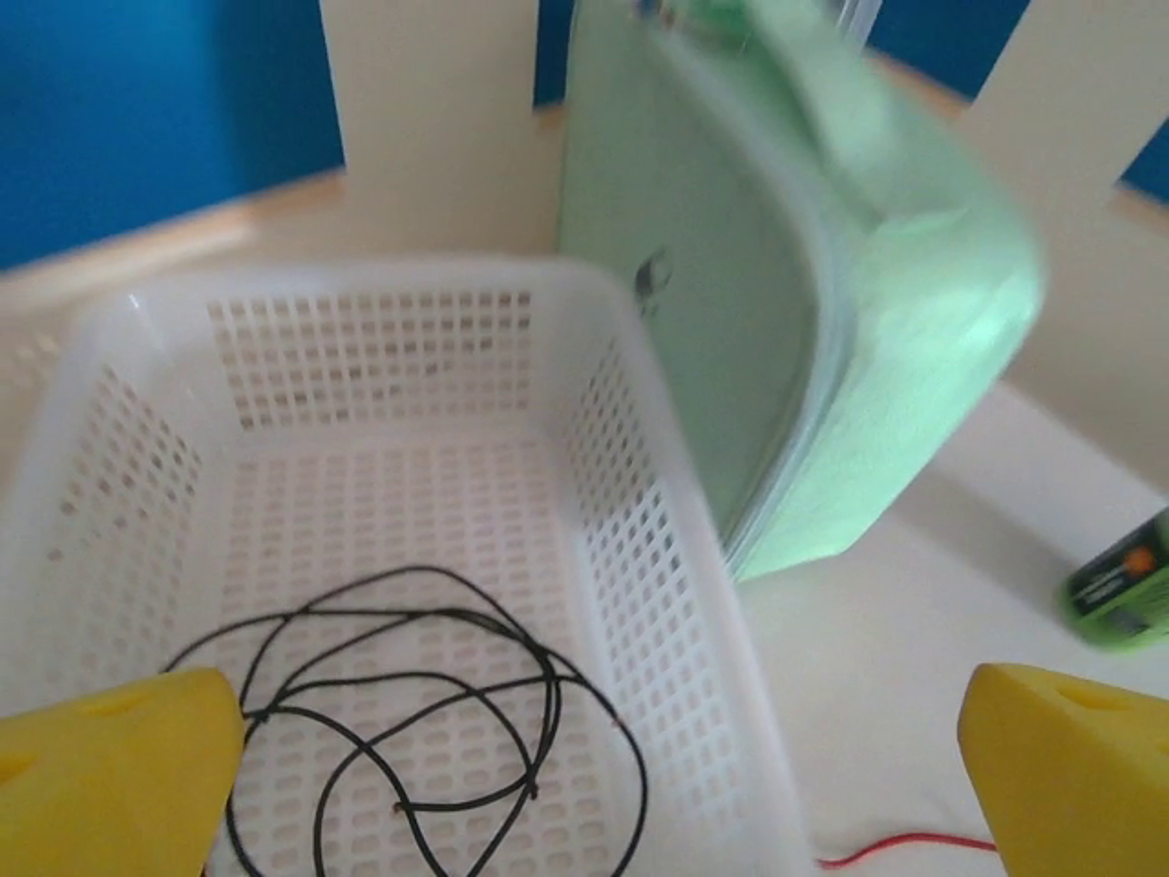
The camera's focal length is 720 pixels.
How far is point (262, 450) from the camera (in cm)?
40.4
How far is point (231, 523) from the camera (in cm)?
37.6
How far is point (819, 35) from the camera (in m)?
0.268
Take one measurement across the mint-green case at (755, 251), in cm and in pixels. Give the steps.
True size ≈ 15.2 cm
Opposite edges: (644, 312), (956, 144)
Apparent size = √((956 − 644)² + (312 − 144)²) = 354 px
